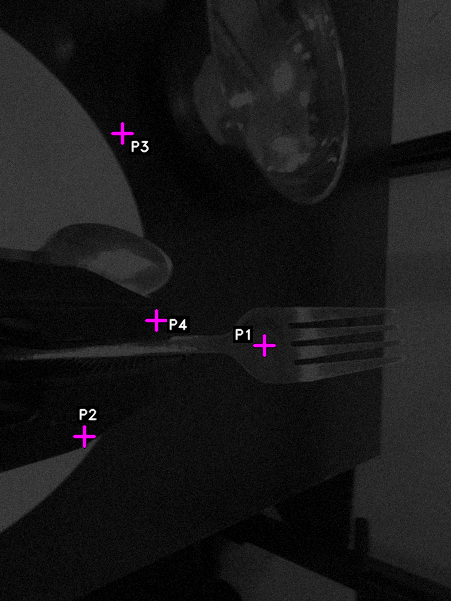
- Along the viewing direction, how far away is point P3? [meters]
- 0.237 m
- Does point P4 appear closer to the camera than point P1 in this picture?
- yep
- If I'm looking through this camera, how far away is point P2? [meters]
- 0.072 m
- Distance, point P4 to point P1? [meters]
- 0.041 m
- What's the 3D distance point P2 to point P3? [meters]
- 0.207 m
